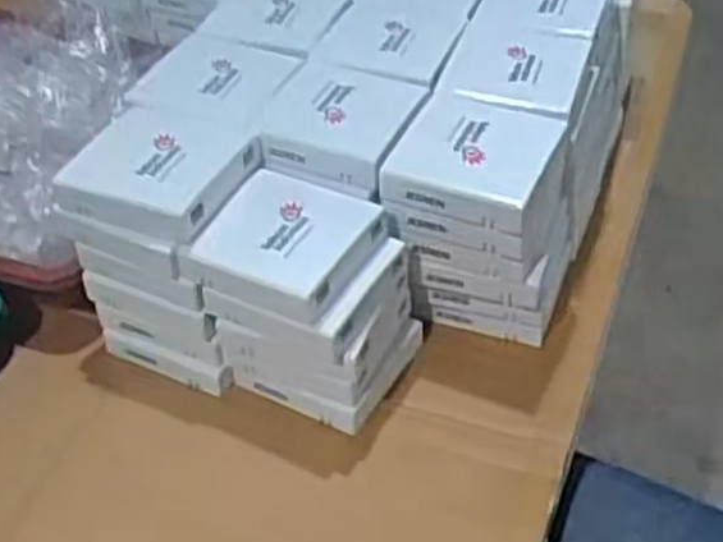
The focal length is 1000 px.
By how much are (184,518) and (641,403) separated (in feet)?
3.595

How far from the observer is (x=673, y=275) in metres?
1.600

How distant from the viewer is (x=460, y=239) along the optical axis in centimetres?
56.6

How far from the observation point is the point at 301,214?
55.1cm

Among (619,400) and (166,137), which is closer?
(166,137)

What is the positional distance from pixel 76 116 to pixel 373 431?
31.1cm

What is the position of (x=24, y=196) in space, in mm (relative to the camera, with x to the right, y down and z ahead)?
(-221, -49, 659)

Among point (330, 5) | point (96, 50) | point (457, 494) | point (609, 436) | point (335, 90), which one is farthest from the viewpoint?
point (609, 436)

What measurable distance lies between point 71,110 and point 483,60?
0.295m

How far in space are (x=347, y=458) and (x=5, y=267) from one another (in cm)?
24.0

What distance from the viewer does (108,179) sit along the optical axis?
0.547 meters

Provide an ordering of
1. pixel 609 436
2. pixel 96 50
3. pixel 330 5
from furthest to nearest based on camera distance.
pixel 609 436, pixel 96 50, pixel 330 5

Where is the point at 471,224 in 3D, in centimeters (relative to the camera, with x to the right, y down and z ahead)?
(6.1, -2.6, 55.4)

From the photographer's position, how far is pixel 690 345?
1.578 metres

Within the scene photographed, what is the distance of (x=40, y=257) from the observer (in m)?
0.629

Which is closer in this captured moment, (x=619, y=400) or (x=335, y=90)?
(x=335, y=90)

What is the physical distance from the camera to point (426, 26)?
651mm

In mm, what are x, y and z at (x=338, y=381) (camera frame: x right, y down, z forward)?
(-13, 61, 554)

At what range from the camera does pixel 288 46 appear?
25.28 inches

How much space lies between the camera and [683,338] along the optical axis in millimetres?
1576

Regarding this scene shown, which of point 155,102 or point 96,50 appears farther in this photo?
point 96,50

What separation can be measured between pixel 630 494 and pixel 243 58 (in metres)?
0.353

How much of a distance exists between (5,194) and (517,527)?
392mm
